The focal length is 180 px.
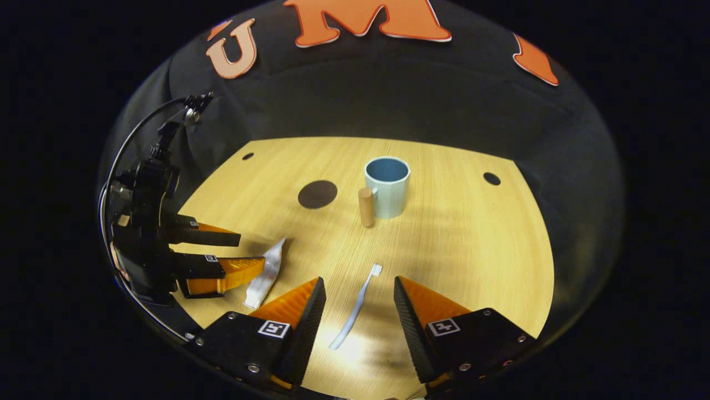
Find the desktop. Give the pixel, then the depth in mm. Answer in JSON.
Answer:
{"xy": [472, 239], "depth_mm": 267}

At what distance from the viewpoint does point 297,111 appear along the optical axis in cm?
50.3

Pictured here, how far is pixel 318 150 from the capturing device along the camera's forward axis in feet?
1.699

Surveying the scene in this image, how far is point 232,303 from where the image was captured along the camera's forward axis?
211 millimetres

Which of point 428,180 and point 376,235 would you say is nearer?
point 376,235

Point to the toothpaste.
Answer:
(266,273)

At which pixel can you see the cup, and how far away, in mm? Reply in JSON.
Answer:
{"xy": [388, 185], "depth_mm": 250}

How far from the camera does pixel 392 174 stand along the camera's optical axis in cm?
31.1

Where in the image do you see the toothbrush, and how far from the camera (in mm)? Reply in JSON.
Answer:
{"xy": [356, 306], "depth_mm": 214}

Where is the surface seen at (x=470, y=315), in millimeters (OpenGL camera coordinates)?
(62, -68, -62)

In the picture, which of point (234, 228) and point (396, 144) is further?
point (396, 144)

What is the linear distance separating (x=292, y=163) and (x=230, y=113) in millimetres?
491

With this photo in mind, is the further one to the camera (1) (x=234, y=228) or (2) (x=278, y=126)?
(2) (x=278, y=126)

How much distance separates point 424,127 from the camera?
0.447m

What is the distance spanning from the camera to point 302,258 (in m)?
0.277

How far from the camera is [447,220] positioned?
302mm

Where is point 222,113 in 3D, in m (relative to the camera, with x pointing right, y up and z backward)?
(-0.602, 0.465, -0.524)

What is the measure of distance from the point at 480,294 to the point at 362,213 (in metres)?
0.251

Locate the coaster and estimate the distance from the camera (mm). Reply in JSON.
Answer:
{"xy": [317, 194], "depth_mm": 378}

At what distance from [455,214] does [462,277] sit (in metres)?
0.142

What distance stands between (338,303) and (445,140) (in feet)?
1.794

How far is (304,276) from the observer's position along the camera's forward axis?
253 mm
